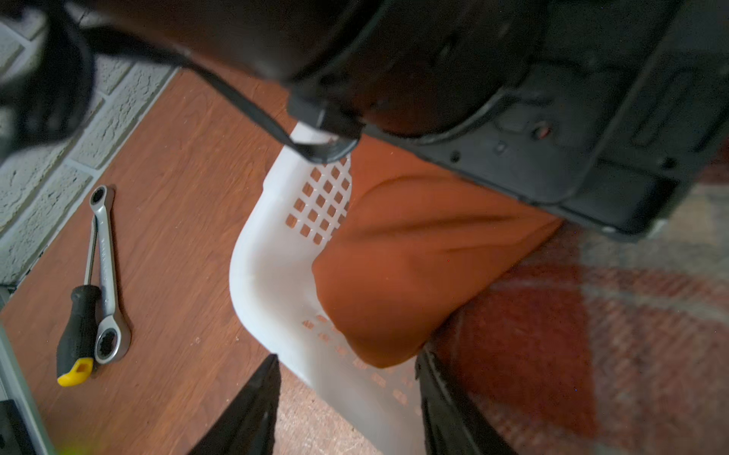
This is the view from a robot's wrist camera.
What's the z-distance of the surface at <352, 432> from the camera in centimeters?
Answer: Roughly 19cm.
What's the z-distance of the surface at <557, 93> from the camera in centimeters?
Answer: Roughly 7cm.
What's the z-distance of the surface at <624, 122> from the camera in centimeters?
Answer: Roughly 6cm.
